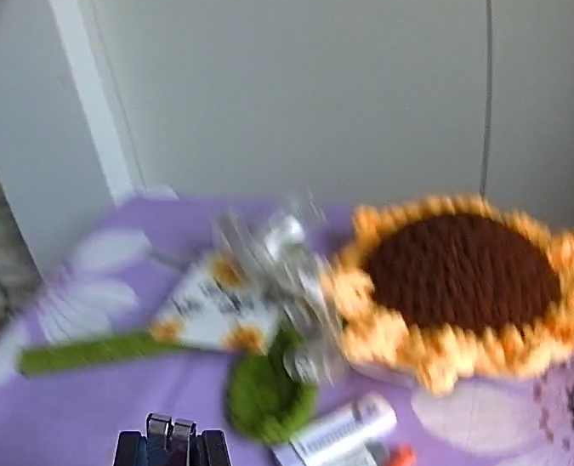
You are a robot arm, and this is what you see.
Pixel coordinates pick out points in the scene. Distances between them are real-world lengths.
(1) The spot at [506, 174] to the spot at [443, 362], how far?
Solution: Best guess: 0.461m.
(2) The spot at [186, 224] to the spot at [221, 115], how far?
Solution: Best guess: 0.253m.
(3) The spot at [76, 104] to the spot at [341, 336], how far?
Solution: Best guess: 0.548m.
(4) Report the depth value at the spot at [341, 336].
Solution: It's 0.310m away.
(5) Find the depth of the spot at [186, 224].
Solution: Roughly 0.517m.
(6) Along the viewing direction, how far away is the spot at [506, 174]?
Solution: I'd estimate 0.658m.
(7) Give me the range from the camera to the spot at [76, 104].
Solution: Somewhere near 0.680m.
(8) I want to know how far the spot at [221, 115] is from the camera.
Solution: I'd say 0.716m.
